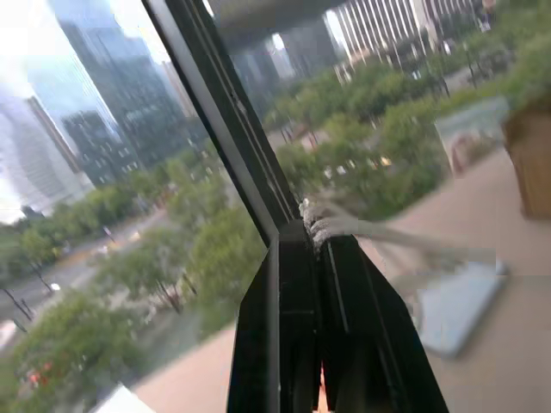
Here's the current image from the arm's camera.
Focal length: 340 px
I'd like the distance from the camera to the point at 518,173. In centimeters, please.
Looks like 43.9 cm.

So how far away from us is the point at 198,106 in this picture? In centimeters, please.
77.7 cm, roughly.

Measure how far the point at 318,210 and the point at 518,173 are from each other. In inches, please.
The distance is about 18.0 in.

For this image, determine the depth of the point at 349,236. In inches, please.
Its depth is about 3.1 in.

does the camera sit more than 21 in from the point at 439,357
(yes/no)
No.

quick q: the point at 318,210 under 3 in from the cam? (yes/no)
No.

